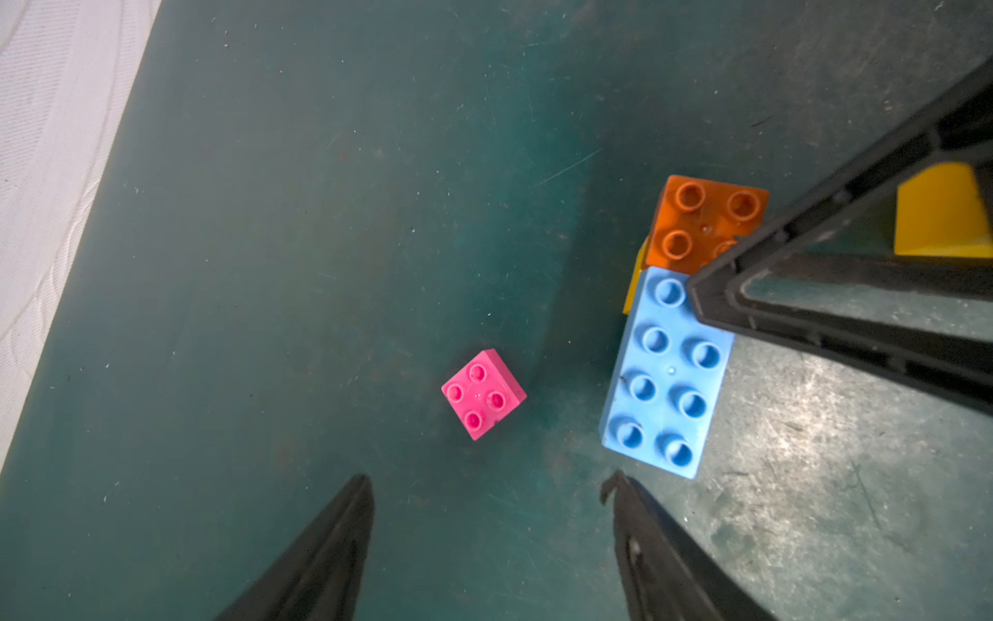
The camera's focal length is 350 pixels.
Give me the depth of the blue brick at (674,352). 0.12m
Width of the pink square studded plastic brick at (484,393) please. 0.03m
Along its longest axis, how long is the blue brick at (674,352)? 0.05m
